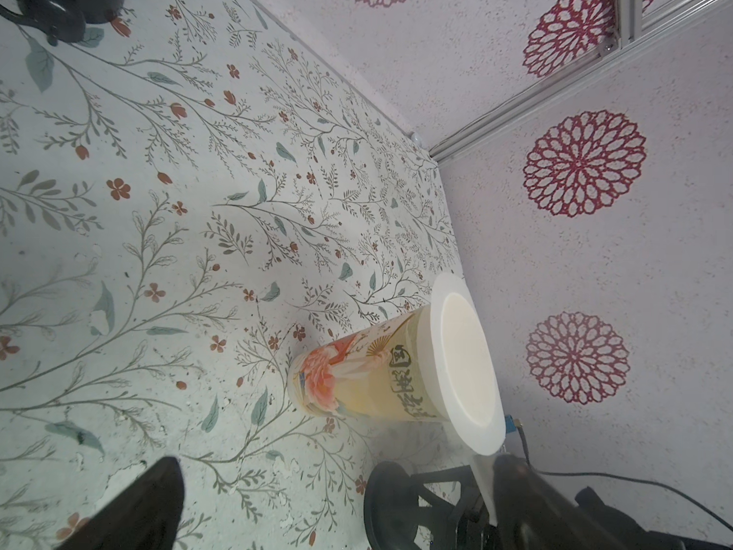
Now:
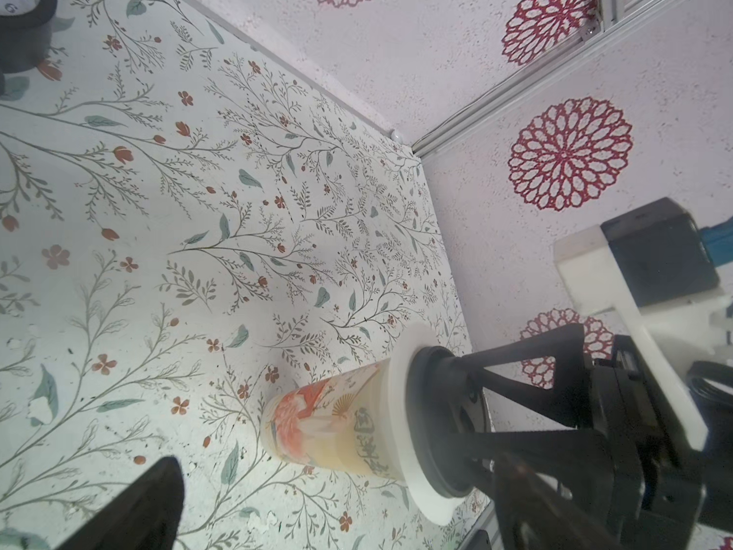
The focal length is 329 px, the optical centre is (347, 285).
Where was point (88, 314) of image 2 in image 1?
[143, 245]
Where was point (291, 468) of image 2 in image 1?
[314, 423]
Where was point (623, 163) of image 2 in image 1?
[636, 173]
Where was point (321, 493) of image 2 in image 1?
[339, 452]
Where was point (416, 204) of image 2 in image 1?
[432, 203]
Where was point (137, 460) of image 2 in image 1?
[179, 385]
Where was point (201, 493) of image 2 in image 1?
[233, 428]
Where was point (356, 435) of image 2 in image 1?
[392, 370]
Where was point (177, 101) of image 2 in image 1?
[226, 72]
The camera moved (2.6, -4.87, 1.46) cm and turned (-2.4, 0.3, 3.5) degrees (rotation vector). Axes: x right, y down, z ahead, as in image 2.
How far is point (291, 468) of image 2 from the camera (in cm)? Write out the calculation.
In image 1: (314, 423)
Lens distortion: small, but non-square pixels can throw off triangulation
Depth by eye ~ 31.5 cm
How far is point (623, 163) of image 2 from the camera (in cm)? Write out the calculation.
In image 1: (636, 173)
Lens distortion: small
Corrected for the turn = (636, 173) rotated by (2.4, -0.3, -3.5) degrees = (630, 140)
Shift in y = 140 - 163 = -23 px
Pixels from centre = 140 - 285 = -145 px
Depth = (focal length * move down - pixels from centre * move ahead) / shift = (329 * (-4.87) - (-145) * 1.46) / (-23) = (-1602.23 - (-211.7)) / (-23) = -1390.53 / (-23) = 60.5 cm
